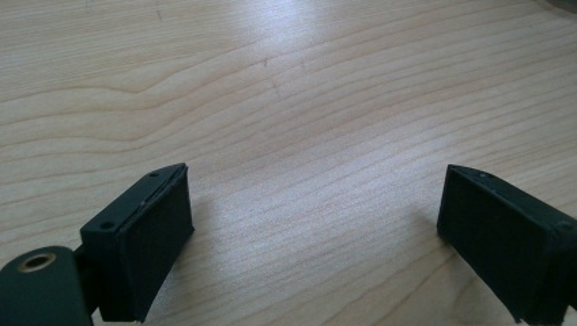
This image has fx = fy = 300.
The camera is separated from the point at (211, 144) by 0.116 meters.
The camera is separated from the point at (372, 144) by 0.116 meters.
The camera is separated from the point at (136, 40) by 0.143 meters.
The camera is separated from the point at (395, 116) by 0.122 meters.
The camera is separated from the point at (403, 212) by 0.104 meters.
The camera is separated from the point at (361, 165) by 0.112 meters.
